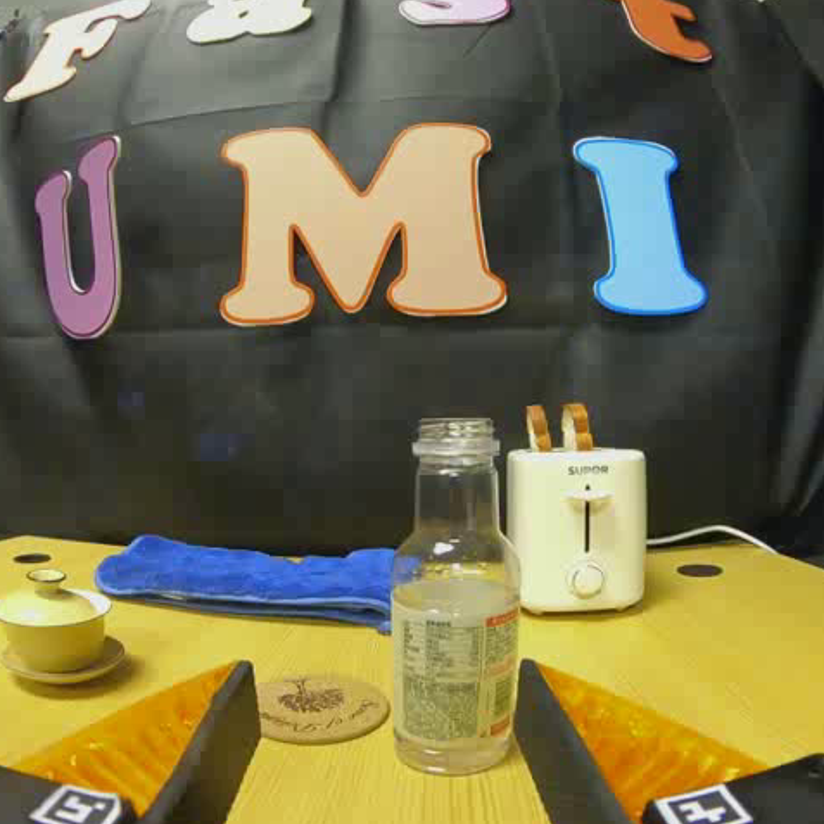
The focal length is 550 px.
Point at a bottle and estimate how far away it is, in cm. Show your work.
Pixel: (458, 555)
Endpoints: (391, 595), (517, 595)
Apparent size = 517 - 391 = 126 px
Real size ~ 6.2 cm
Depth = focal length * real size / apparent size = 550 * 6.2 / 126 = 27.1 cm
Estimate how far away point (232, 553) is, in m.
0.662
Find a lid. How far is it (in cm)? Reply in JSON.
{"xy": [37, 607], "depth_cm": 33.4}
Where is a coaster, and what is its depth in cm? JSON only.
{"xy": [313, 707], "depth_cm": 33.4}
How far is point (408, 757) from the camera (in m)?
0.256
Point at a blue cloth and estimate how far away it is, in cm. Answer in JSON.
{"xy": [228, 581], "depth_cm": 54.1}
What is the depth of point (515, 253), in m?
0.747
